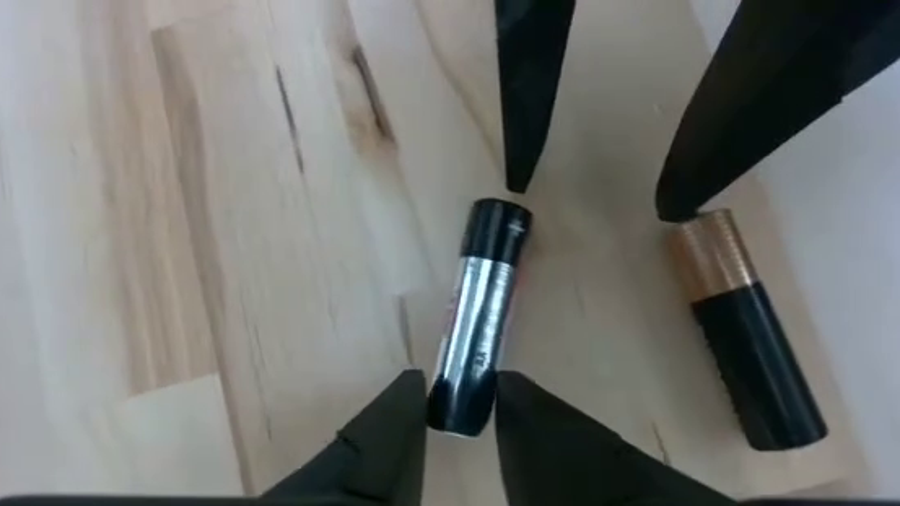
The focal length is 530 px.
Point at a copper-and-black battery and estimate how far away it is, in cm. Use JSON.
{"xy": [775, 407], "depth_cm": 10.2}
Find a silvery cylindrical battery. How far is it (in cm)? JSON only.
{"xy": [461, 399], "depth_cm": 10.5}
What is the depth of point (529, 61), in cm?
8.6
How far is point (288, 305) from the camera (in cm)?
12.3
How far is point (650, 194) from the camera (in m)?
0.12
